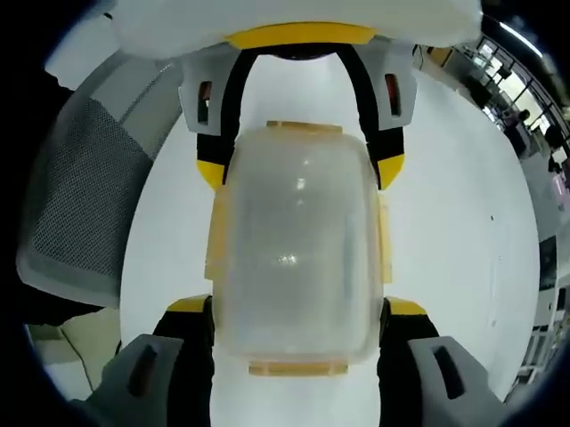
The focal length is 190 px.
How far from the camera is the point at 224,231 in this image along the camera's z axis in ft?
0.383

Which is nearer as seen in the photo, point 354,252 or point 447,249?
point 354,252

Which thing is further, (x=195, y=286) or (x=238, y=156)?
(x=195, y=286)

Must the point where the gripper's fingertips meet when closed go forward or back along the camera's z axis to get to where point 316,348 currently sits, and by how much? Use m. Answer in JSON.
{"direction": "back", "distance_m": 0.024}

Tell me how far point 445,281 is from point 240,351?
245 mm

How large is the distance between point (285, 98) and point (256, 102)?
0.144 ft

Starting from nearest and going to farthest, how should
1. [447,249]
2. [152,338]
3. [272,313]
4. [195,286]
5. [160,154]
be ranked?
[152,338] < [272,313] < [195,286] < [447,249] < [160,154]

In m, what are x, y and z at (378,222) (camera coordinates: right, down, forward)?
(0.062, 0.004, 0.126)

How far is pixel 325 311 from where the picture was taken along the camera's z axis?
11.1 centimetres

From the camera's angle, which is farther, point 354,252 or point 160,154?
point 160,154

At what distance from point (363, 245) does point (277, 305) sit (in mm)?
69

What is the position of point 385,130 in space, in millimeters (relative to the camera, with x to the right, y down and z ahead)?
(51, -48, 88)

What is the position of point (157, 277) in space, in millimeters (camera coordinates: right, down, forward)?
(-150, 68, 163)

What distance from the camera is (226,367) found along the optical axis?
13.8 centimetres

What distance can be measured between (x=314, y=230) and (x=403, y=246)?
131mm

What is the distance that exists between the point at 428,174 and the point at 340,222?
0.669 ft

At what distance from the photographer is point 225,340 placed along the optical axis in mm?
100

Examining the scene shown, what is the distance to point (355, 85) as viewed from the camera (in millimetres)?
80

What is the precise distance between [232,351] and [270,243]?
82 mm

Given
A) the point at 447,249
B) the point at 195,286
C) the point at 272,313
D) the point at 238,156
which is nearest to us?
the point at 272,313

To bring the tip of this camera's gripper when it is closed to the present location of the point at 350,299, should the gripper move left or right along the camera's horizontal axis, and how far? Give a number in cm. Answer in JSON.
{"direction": "right", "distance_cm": 2.7}

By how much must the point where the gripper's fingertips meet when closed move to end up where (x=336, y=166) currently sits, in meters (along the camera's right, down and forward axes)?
(0.021, -0.092, 0.005)

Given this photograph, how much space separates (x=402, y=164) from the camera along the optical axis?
0.340ft

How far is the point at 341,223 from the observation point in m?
0.124

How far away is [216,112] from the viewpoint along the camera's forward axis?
7.8 cm

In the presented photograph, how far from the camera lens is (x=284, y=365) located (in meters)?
0.096

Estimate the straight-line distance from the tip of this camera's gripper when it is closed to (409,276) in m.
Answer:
0.130
